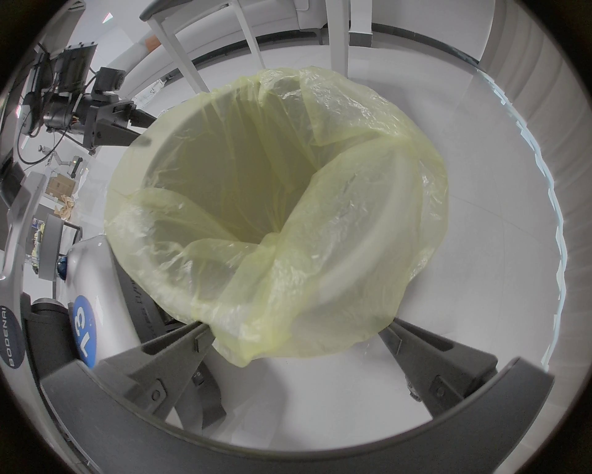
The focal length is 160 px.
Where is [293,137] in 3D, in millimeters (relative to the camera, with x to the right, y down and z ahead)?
(-2, -104, 150)

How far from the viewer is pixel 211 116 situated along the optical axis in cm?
12.8

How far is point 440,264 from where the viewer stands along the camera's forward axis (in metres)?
0.258

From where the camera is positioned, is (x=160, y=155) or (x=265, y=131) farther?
(x=265, y=131)

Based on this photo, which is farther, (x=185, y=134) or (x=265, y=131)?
(x=265, y=131)

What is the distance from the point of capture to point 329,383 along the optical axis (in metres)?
0.244

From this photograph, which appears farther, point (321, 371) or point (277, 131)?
point (321, 371)

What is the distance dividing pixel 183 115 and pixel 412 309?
1.476 feet

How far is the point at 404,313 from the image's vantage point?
253 millimetres

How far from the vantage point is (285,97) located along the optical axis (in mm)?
118

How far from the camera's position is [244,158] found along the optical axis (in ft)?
0.564

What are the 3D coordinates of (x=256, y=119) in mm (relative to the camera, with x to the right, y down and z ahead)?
(-42, -124, 143)

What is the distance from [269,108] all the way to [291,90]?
27 millimetres

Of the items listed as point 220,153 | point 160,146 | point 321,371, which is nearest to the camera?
point 160,146

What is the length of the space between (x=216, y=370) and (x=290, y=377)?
7.14 inches

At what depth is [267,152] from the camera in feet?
0.577

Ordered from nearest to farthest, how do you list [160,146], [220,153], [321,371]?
1. [160,146]
2. [220,153]
3. [321,371]

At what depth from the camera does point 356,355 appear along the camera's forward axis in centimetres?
25.1

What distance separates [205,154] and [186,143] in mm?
24

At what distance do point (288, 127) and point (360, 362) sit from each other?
0.387 m

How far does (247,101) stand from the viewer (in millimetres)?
136

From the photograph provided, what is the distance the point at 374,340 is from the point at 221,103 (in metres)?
0.429

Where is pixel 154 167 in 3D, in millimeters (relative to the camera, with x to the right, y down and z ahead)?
(-132, -65, 111)
